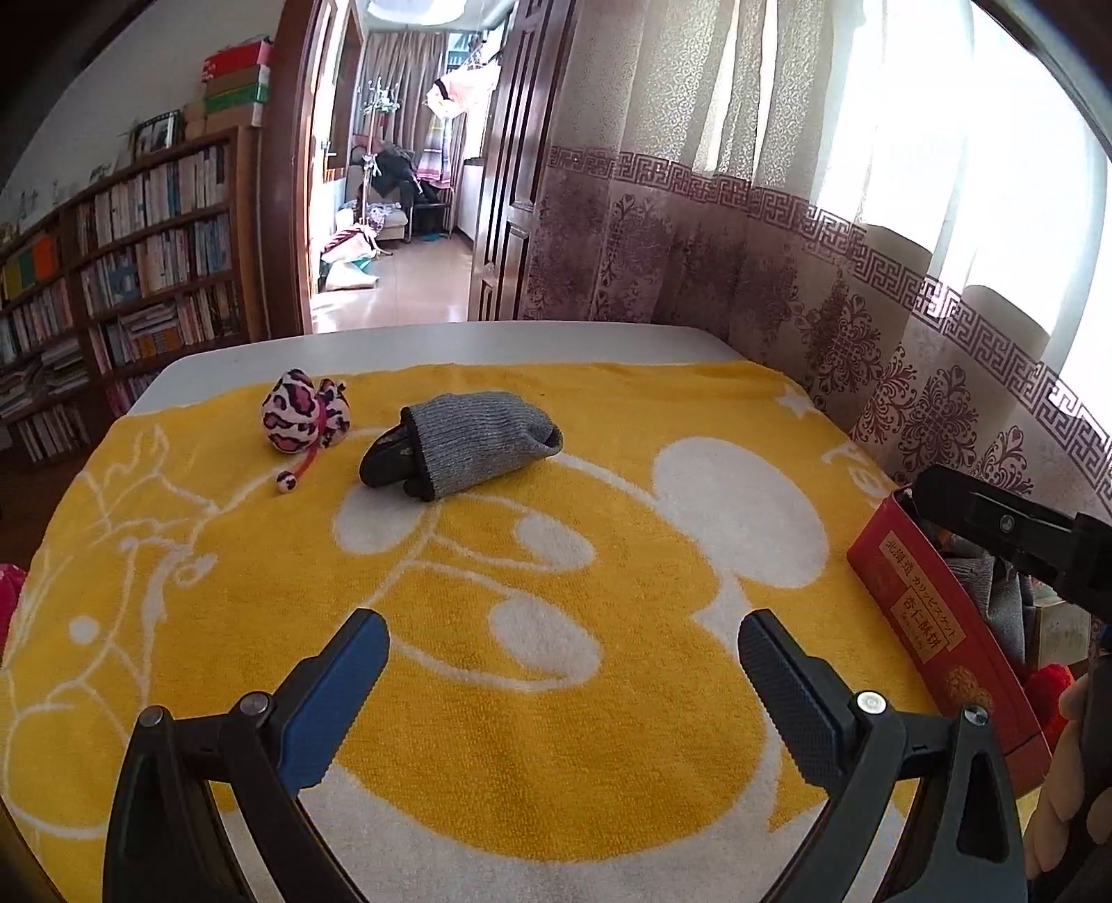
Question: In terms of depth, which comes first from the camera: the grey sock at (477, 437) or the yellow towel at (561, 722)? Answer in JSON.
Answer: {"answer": "yellow towel"}

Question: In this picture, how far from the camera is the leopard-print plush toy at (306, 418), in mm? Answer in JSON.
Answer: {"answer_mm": 242}

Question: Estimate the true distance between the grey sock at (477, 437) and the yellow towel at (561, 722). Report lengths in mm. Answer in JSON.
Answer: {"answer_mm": 158}

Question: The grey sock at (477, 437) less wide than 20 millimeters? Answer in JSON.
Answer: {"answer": false}

